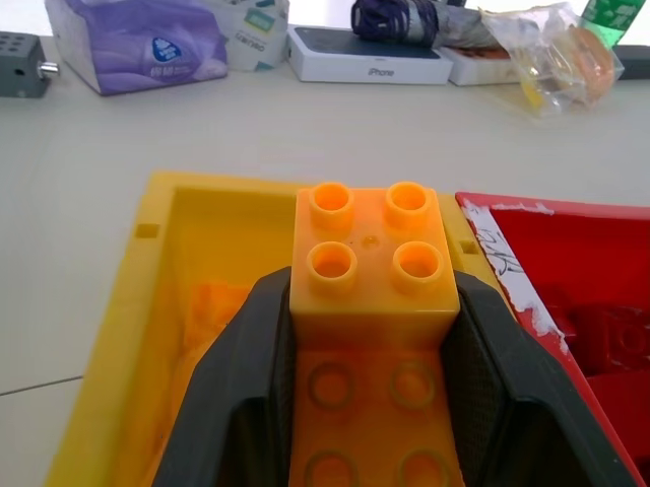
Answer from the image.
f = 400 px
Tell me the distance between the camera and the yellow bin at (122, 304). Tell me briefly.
Close to 10.8cm.
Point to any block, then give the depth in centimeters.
(370, 265), 8.0cm
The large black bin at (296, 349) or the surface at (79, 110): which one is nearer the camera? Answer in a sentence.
I don't see the large black bin anywhere in the frame.
